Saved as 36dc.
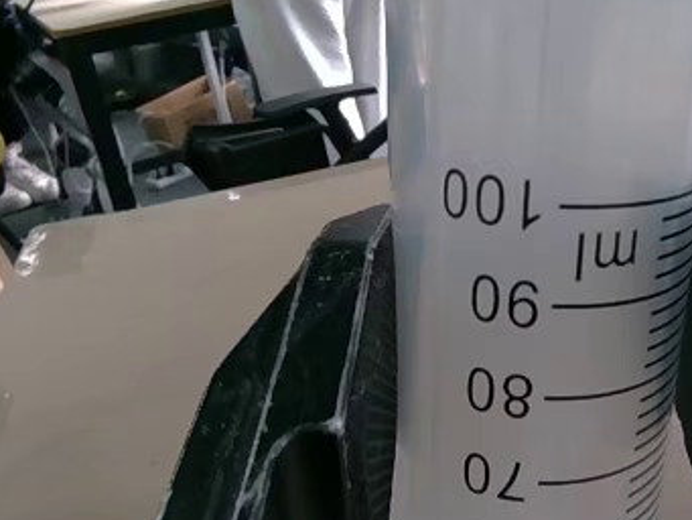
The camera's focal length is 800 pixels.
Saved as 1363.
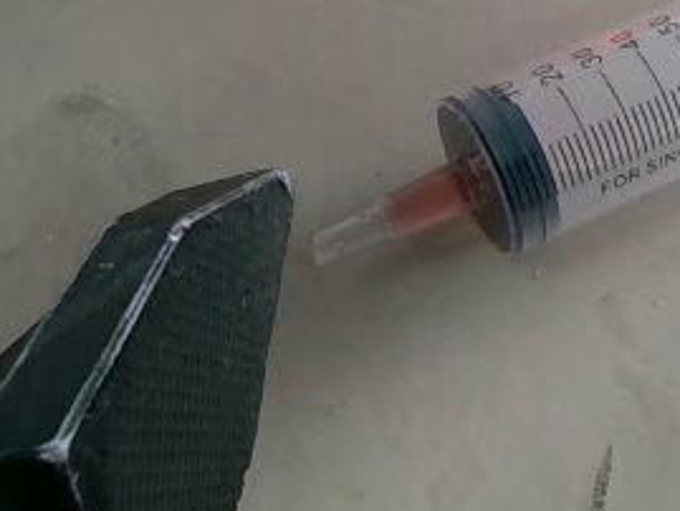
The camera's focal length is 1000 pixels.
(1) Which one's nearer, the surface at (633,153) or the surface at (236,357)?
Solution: the surface at (236,357)
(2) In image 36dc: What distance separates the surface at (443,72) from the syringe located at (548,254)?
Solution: about 2.0 centimeters
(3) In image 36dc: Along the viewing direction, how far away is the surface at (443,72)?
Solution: about 7.3 centimeters
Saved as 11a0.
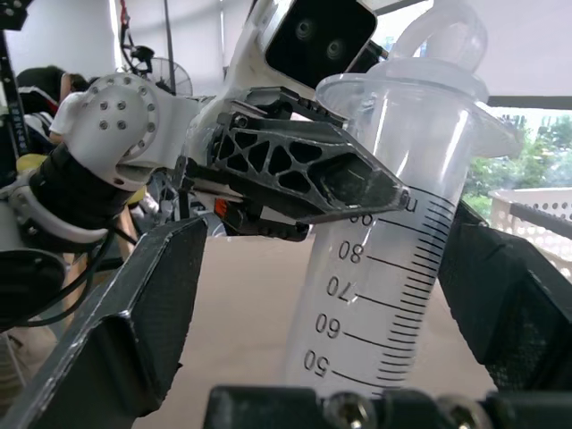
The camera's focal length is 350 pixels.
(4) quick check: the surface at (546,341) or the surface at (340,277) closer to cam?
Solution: the surface at (546,341)
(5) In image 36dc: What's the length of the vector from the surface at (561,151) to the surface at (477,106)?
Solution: about 0.9 centimeters
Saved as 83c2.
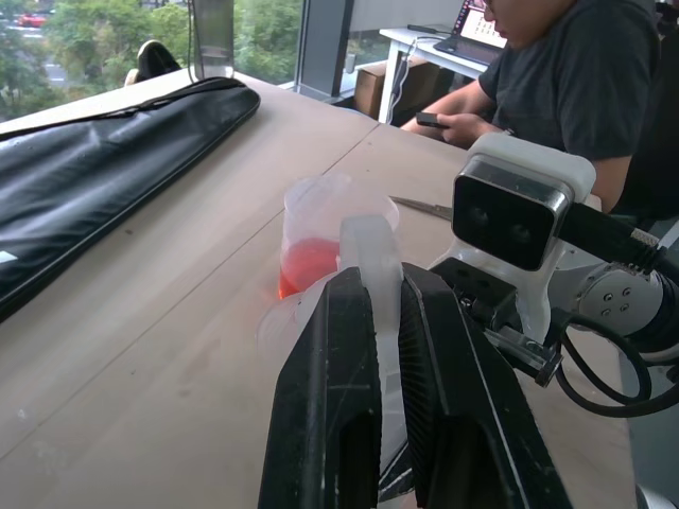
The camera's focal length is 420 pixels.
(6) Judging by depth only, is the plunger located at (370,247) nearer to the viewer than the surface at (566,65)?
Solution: yes
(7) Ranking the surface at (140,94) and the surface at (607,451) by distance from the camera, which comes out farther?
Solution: the surface at (140,94)
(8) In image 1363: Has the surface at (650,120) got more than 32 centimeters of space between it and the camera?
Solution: no
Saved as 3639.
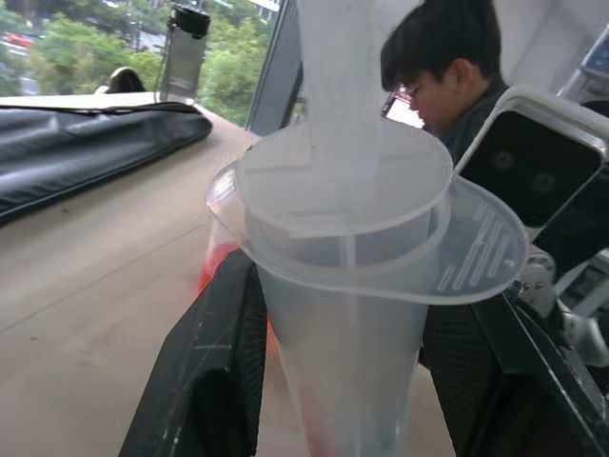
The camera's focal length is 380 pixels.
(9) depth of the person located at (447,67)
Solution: about 82.3 centimeters
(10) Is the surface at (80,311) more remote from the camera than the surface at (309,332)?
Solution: yes
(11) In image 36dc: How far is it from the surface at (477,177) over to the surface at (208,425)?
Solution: about 3.2 centimeters
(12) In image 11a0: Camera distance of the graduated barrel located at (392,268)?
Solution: about 9.3 centimeters
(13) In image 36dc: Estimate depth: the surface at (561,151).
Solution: about 7.1 centimeters
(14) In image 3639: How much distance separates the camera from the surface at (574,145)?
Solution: about 13.4 centimeters
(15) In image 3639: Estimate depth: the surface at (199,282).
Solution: about 35.6 centimeters
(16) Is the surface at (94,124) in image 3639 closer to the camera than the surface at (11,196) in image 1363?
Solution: no
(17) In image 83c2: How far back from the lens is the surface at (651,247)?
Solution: about 15.4 centimeters
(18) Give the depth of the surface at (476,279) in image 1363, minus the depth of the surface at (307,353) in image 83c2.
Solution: 14.2 centimeters
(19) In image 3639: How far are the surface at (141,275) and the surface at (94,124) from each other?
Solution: about 25.8 centimeters
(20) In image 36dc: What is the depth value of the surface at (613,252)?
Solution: about 7.4 centimeters
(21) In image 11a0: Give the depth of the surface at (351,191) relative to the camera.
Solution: about 9.4 centimeters
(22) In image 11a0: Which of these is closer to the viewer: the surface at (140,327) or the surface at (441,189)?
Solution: the surface at (140,327)
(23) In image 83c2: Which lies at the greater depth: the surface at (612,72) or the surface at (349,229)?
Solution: the surface at (612,72)
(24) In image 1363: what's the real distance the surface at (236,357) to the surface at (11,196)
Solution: about 15.3 centimeters
